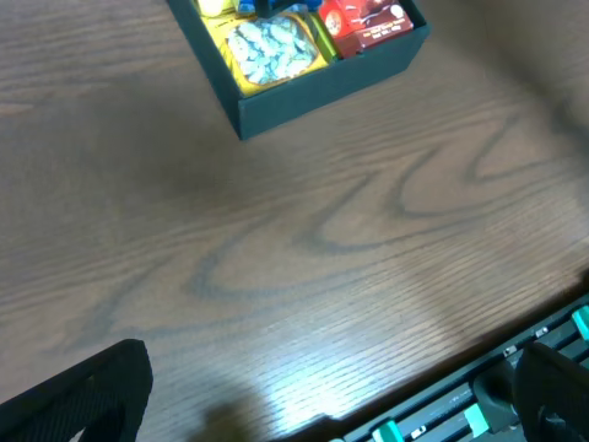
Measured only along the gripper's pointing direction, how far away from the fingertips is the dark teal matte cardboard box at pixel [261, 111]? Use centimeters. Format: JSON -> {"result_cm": 29.7}
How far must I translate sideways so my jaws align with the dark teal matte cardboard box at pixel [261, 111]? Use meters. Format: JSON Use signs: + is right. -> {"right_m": -0.061}
